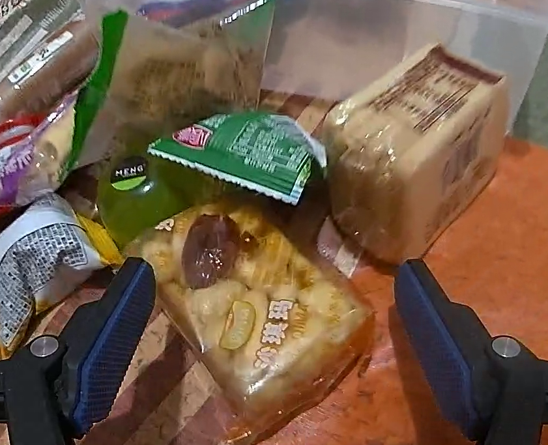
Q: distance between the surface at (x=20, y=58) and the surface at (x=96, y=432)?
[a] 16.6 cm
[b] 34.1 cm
b
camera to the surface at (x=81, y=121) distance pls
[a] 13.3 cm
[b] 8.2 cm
a
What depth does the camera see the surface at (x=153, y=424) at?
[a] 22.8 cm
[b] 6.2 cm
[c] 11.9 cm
c
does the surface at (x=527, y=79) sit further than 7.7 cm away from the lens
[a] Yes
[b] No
a
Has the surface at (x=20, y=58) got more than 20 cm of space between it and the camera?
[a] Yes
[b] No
a
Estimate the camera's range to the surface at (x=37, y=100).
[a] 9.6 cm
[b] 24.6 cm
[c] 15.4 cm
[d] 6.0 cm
b
